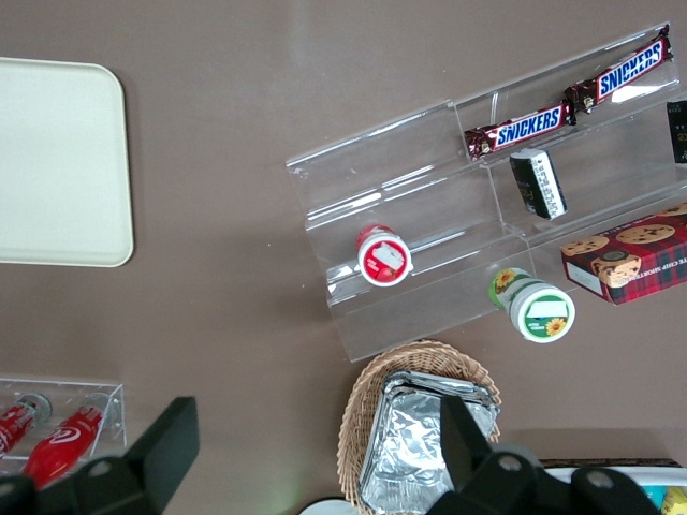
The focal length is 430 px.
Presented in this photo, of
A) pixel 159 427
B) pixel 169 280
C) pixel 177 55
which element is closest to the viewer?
pixel 159 427

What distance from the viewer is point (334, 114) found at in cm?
55.0

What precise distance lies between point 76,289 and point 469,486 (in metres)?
0.650

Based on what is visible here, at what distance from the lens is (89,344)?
24.59 inches

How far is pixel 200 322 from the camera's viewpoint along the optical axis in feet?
2.027

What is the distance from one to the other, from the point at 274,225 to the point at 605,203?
0.451 meters

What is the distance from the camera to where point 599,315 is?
62.8 centimetres

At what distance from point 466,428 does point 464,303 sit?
41.1 cm

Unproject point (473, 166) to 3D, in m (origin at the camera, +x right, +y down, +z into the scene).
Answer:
(0.165, -0.117, 0.568)

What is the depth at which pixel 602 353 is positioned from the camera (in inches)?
25.34

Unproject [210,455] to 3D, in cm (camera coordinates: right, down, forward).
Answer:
(-21.8, 31.6, 67.1)

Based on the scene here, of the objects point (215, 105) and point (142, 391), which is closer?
point (215, 105)

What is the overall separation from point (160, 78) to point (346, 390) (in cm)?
49.8

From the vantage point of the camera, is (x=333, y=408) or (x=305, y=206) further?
(x=333, y=408)

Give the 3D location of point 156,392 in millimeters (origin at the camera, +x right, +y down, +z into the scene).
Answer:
(-292, 208, 644)

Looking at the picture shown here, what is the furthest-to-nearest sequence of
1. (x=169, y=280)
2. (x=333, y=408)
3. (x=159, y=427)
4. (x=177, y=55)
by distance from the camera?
(x=333, y=408), (x=169, y=280), (x=177, y=55), (x=159, y=427)

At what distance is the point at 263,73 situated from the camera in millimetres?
536

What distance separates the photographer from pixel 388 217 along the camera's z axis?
0.583 meters

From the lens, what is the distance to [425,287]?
0.511 m

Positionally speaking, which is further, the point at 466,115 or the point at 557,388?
the point at 557,388

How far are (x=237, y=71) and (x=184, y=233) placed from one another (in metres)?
0.224

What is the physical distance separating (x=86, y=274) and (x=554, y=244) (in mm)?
613

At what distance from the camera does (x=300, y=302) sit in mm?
614
